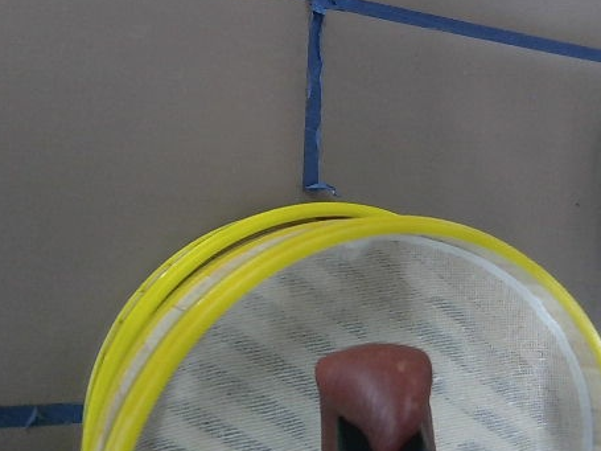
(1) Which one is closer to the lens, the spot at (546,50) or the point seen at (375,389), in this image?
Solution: point seen at (375,389)
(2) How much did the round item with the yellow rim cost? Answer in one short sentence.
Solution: I can't tell its price from the image.
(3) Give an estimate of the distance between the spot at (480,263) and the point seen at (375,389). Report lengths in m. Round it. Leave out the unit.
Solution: 0.13
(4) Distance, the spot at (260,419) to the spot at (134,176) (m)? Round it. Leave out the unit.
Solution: 0.15
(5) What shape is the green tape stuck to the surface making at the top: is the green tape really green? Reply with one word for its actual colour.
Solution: Blue
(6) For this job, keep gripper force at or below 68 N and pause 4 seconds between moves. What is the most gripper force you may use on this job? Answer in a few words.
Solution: 68 N
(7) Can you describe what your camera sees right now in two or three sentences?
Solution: A round, pale, mesh-like item with bright yellow rims fills the lower part of the view, and it looks like more than one ring is stacked there. A dark reddish-brown object with a rounded top sticks up in front of it at the bottom. The surface behind is plain grey-brown with strips of blue tape on it.
